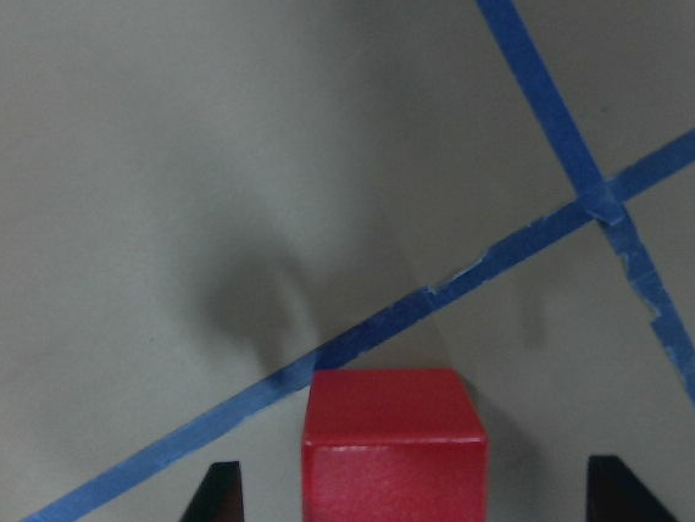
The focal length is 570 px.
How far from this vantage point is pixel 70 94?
0.18 meters

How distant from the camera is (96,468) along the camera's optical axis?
19.8 centimetres

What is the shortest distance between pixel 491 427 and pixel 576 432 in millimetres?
30

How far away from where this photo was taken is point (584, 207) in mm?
183

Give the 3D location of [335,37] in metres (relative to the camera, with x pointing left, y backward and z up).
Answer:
(0.003, -0.174, 0.068)

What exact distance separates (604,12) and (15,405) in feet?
0.75

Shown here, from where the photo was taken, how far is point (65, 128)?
17.8 cm

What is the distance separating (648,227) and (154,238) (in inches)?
6.36

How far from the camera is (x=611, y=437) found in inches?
7.74

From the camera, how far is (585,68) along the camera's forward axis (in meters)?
0.18

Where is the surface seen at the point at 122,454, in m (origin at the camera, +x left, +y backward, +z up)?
(0.078, -0.197, -0.067)

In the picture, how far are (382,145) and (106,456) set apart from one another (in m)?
0.14

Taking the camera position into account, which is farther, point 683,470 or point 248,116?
point 683,470

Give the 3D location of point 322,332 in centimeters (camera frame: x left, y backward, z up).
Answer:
(0.8, -19.0, -2.4)

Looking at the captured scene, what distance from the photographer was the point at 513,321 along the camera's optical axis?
18.9cm

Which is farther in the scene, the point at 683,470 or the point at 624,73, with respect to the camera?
the point at 683,470

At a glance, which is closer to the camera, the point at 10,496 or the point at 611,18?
the point at 611,18

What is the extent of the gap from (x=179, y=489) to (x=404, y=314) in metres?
0.10

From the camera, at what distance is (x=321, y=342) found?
0.625ft

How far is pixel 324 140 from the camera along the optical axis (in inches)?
7.06

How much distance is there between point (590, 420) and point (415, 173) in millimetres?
106
